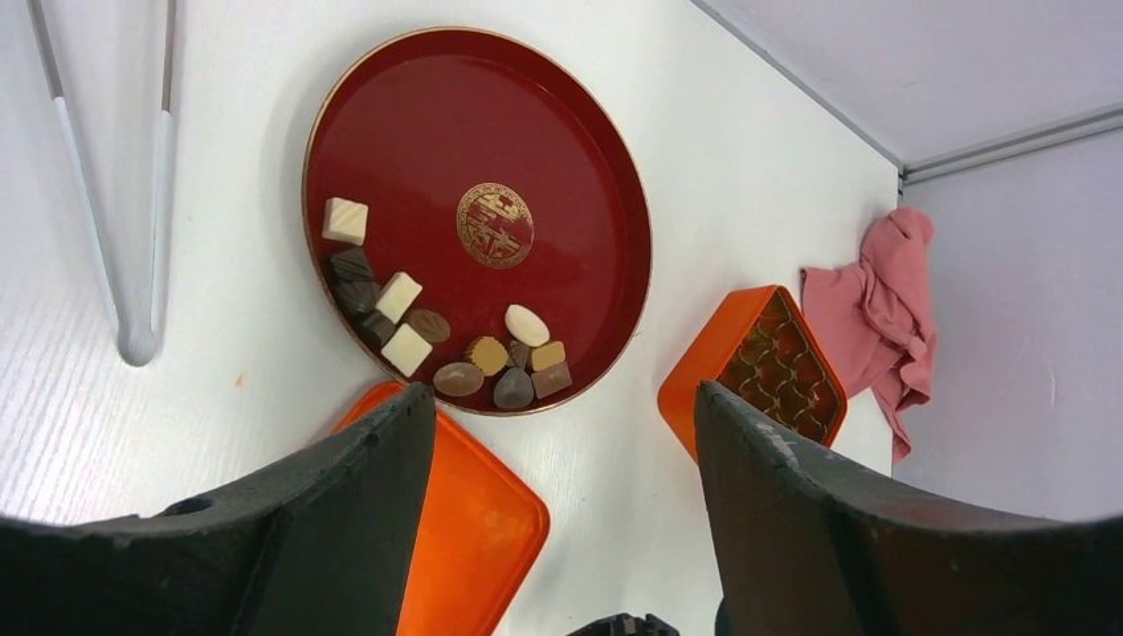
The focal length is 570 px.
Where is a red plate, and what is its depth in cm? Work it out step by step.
Location: (465, 139)
Endpoints: (341, 79), (619, 353)
Apparent size = √((619 − 341)² + (353 − 79)²) = 390 px
True size ≈ 30.1 cm
Depth = focal length × true size ÷ apparent size = 570 × 30.1 ÷ 390 = 44.0 cm
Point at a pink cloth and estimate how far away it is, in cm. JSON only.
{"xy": [868, 298], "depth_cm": 76.4}
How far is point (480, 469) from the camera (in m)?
0.44
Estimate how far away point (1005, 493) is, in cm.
77.0
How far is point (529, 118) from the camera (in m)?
0.49
